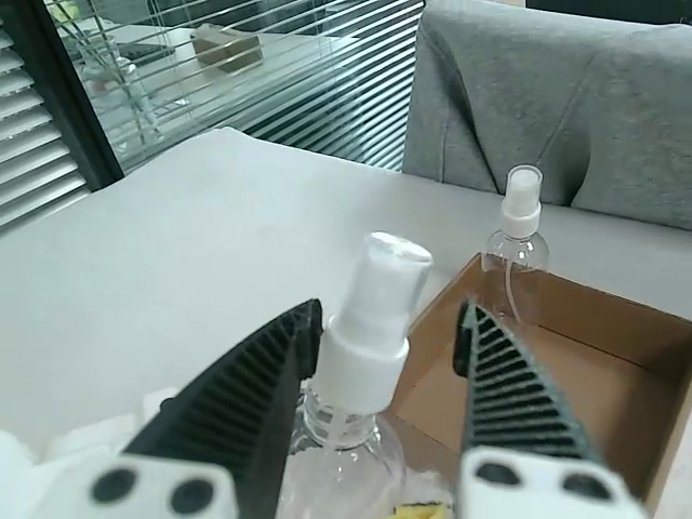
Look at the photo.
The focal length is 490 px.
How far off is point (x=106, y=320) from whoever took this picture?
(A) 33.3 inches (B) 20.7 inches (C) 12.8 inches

(B)

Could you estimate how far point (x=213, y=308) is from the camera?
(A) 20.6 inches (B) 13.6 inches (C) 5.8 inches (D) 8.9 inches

(A)

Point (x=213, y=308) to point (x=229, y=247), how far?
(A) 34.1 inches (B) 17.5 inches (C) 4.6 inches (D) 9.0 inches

(C)

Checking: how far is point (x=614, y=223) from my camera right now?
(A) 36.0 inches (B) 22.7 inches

(B)

